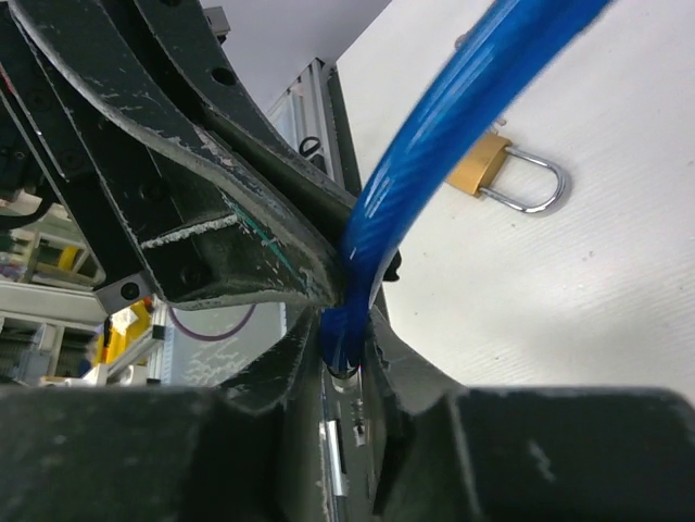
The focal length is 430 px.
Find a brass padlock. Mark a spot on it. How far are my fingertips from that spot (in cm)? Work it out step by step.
Where the fingertips would meet: at (342, 310), depth: about 14.9 cm
Brass padlock: at (471, 176), depth: about 38.0 cm
Forward = object depth - fingertip depth = 38.0 - 14.9 = 23.1 cm
Right of the fingertips: about 11.4 cm
Down from the fingertips: about -9.4 cm
Straight-line distance = sqrt(forward^2 + right^2 + down^2) = sqrt(23.1^2 + 11.4^2 + (-9.4)^2) = 27.4 cm
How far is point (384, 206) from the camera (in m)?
0.077
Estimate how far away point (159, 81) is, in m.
0.133
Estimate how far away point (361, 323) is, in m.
0.107
